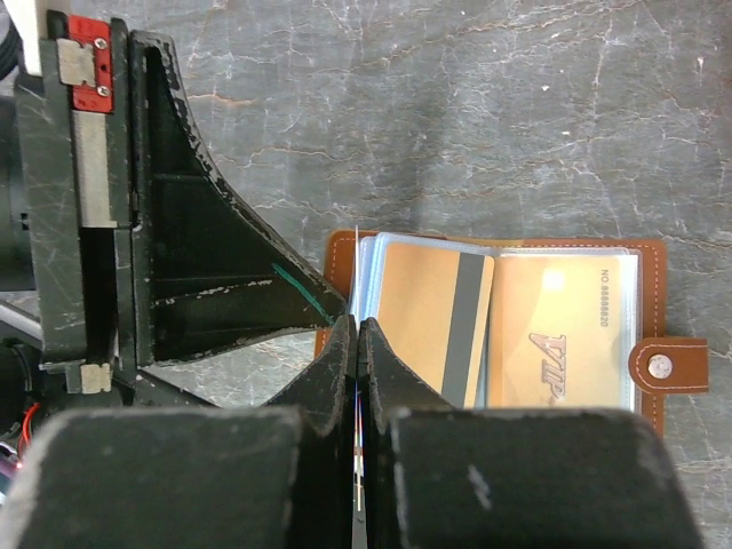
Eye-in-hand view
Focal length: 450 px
Question: How far is the holder at pixel <651, 287> from where the picture was taken? [meters] Round it. Tell me briefly.
Answer: Looks like 0.19 m.

Question: Of the spot at <269, 28> and the spot at <527, 371>, which sits deeper in the scene? Answer in a sentence.
Answer: The spot at <269, 28> lies farther out.

Question: The spot at <478, 350> farther than the spot at <157, 329> by? [meters] Round it. Tell me briefly.
Answer: About 0.06 m.

Question: Length of the straight line joining the spot at <312, 246> and the holder at pixel <651, 287>? [meters] Round it. Tell me briefly.
Answer: Around 0.17 m, point to point.

Question: Tell me the distance between the spot at <478, 350> and the spot at <71, 151>. [meters] Round it. Tell me briefly.
Answer: 0.17 m or so.

Question: Checking: how far is the spot at <71, 151> from my camera right now? [meters] Round it. Answer in a sentence.
Answer: It's roughly 0.11 m from the lens.

Question: Depth of the spot at <312, 246> from the viewer? [meters] Round it. Tell me briefly.
Answer: Looks like 0.26 m.

Question: Looking at this photo, what's the depth of the spot at <156, 485>? [meters] Round it. Tell me briefly.
Answer: Estimated at 0.03 m.

